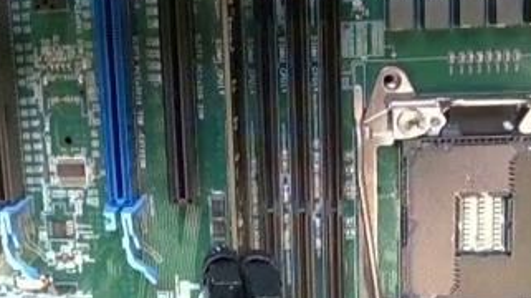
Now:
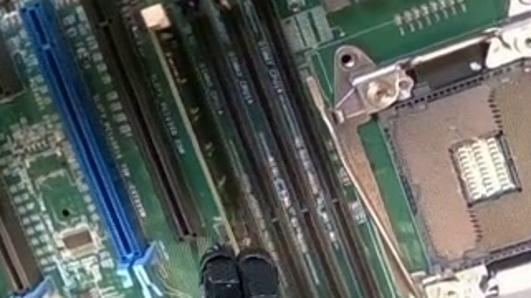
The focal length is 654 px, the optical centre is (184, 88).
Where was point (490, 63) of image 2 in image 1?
[523, 128]
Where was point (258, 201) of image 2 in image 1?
[260, 187]
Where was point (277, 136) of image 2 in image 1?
[299, 132]
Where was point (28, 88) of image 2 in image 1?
[72, 8]
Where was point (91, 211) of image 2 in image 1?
[94, 146]
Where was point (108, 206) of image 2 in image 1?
[115, 147]
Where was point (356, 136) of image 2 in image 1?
[373, 155]
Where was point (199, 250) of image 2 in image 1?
[186, 217]
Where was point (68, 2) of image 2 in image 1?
out of view
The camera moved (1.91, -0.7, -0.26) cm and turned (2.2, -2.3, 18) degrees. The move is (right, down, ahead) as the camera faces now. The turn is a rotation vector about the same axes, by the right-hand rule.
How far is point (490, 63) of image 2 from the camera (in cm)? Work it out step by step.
Match in image 1: (523, 128)
Lens distortion: small
Without the rotation = (523, 128) rotated by (-2.2, 2.3, -18) degrees = (556, 41)
Shift in x = 556 - 490 = 66 px
Pixels from centre = 556 - 184 = 372 px
Depth = (focal length × move right - pixels from centre × move ahead) / shift = (654 × 1.91 - 372 × (-0.26)) / 66 = (1249.14 - (-96.72)) / 66 = 1345.86 / 66 = 20.4 cm
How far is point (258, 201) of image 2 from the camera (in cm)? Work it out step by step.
Match in image 1: (260, 187)
Lens distortion: small
Without the rotation = (260, 187) rotated by (-2.2, 2.3, -18) degrees = (318, 180)
Shift in x = 318 - 258 = 60 px
Pixels from centre = 318 - 184 = 134 px
Depth = (focal length × move right - pixels from centre × move ahead) / shift = (654 × 1.91 - 134 × (-0.26)) / 60 = (1249.14 - (-34.84)) / 60 = 1283.98 / 60 = 21.4 cm
